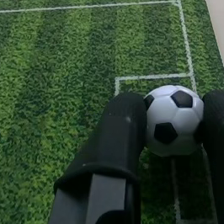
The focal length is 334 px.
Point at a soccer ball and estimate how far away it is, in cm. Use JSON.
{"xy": [172, 120], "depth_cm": 9.3}
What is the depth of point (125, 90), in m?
0.132
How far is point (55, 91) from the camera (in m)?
0.135
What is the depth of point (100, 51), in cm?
14.9
